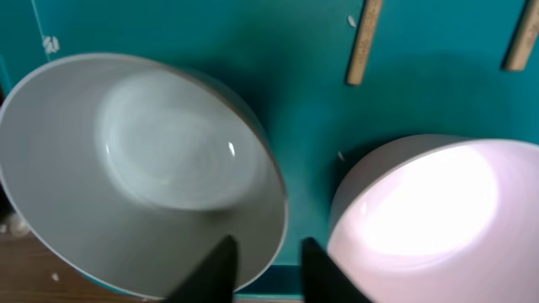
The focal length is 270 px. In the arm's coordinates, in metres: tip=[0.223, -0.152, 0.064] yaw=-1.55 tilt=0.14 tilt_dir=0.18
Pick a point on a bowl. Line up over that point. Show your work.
Bowl: at (141, 175)
Going straight down, the gripper lands at: (270, 194)
Offset right in the image: about -0.076 m
Offset up in the image: about -0.002 m
Image right, in the arm's axes = (cos(yaw), sin(yaw)) = (cos(-1.55), sin(-1.55)) = (0.021, -1.000)
Image up, in the arm's axes = (-sin(yaw), cos(yaw)) = (1.000, 0.021)
Move = offset right * image right + offset up * image up = -0.076 * (0.021, -1.000) + (-0.002) * (1.000, 0.021) = (-0.004, 0.076) m
Goal = tip + move = (0.223, -0.152) + (-0.004, 0.076) = (0.219, -0.076) m
Distance to move = sqrt((-0.004)^2 + 0.076^2) = 0.076 m
Lined up before the move (within 0.02 m)? 0.076 >= 0.02, so no
